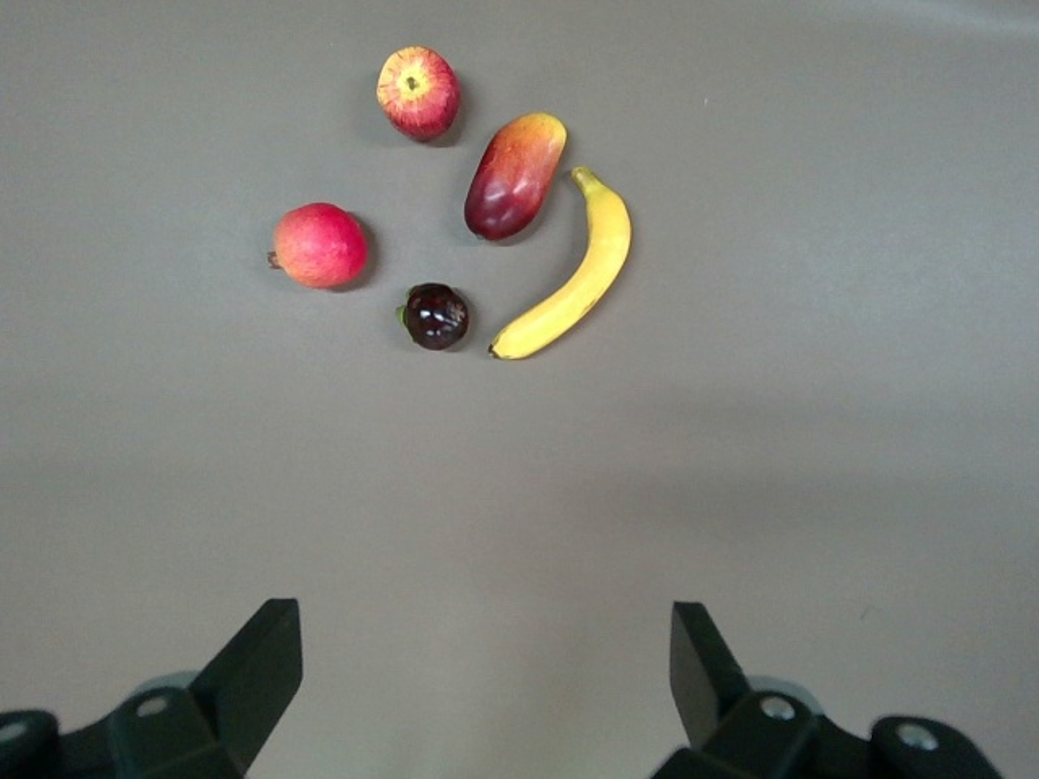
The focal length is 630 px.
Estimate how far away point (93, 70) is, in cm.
59.1
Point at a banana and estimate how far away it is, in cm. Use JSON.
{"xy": [536, 328], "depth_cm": 57.2}
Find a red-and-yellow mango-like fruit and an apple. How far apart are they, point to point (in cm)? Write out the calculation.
Red-and-yellow mango-like fruit: pixel (513, 177), depth ≈ 54.1 cm
Apple: pixel (419, 93), depth ≈ 52.6 cm
Gap in the image plane ≈ 10.3 cm
Depth gap = 54.1 − 52.6 = 1.5 cm
Total distance = √(gap in the image plane² + depth gap²) = √(10.3² + 1.5²) = 10.4 cm
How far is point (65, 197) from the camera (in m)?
0.60
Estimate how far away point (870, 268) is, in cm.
59.2
